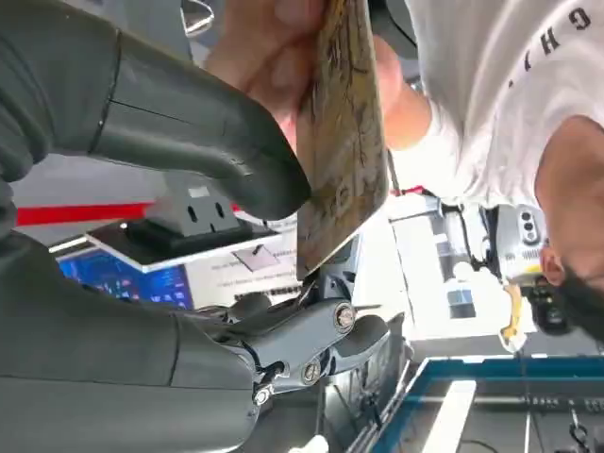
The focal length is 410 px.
Prompt: Along the viewing direction, how far away is the spot at (465,388)?
Response: Approximately 9.3 feet

Prompt: Distance to the spot at (509,366) exceeds distance to the spot at (179,194) by how much?
Response: Approximately 5.8 feet

Prompt: Compare the depth of the spot at (142,250) and the spot at (406,237); which is closer to the camera?
Response: The spot at (142,250)

Prompt: How far off is the spot at (377,291) from whoever took this picture?
Response: Approximately 13.6 feet

